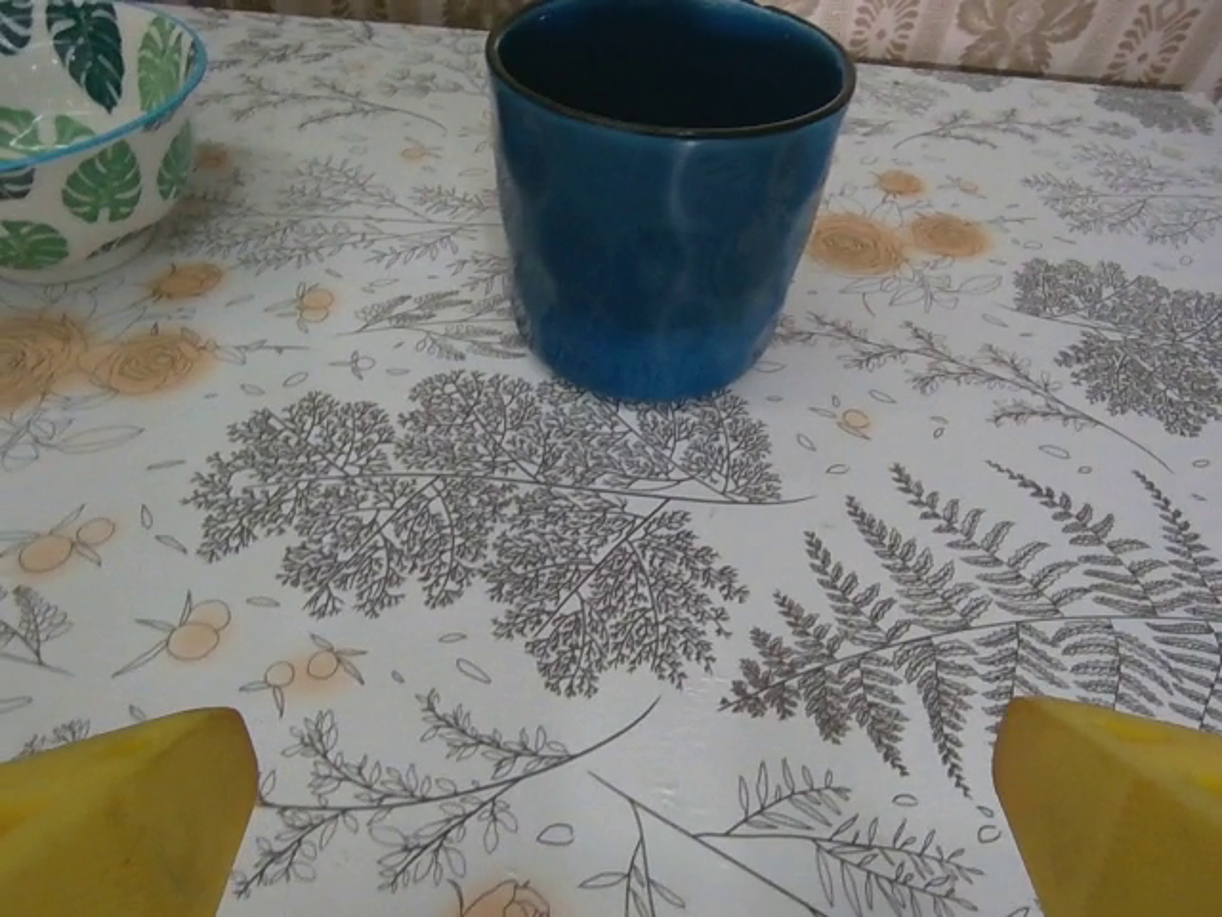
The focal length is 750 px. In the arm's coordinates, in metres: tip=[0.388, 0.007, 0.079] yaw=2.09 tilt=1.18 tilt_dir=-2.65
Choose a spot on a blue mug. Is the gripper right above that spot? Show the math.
Blue mug: at (667, 182)
Where the gripper would land: (605, 872)
Offset right in the image ≈ 0.010 m
Offset up in the image ≈ 0.115 m
Image right, in the arm's axes = (cos(yaw), sin(yaw)) = (cos(2.09), sin(2.09)) = (-0.496, 0.868)
Image up, in the arm's axes = (-sin(yaw), cos(yaw)) = (-0.868, -0.496)
Move = offset right × image right + offset up × image up = 0.010 × (-0.496, 0.868) + 0.115 × (-0.868, -0.496) = (-0.105, -0.048) m
Goal = tip + move = (0.388, 0.007) + (-0.105, -0.048) = (0.283, -0.041) m
Length of the move = √((-0.105)² + (-0.048)²) = 0.115 m
Lined up (within 0.02 m)? 0.115 ≥ 0.02, so no
